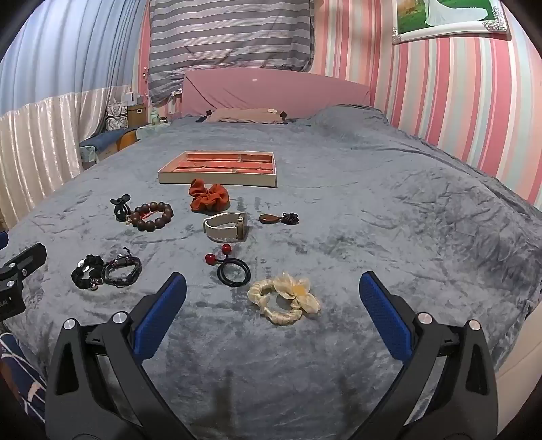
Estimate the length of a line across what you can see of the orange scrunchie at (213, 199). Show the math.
Actual span ≈ 7.9 cm
Edge pixels: (190, 195), (228, 194)
Span in pixels = √((228 − 190)² + (195 − 194)²) = 38 px
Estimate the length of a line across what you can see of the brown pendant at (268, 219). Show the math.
Actual span ≈ 4.3 cm
Edge pixels: (259, 219), (280, 219)
Span in pixels = 280 − 259 = 21 px
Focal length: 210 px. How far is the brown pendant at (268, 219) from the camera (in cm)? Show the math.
Depth = focal length × actual span / span in pixels = 210 × 4.3 / 21 = 43.0 cm
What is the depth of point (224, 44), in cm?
155.7
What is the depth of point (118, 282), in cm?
22.8
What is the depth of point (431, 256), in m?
0.337
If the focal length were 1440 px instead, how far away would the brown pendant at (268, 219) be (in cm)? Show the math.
Depth = focal length × actual span / span in pixels = 1440 × 4.3 / 21 = 294.9 cm
